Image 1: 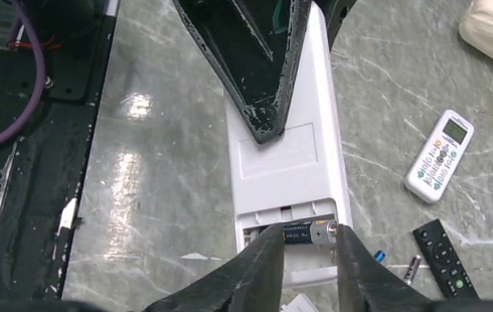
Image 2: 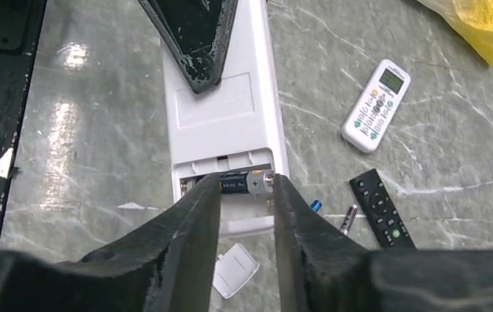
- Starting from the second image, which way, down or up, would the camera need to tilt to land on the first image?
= up
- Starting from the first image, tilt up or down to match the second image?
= down
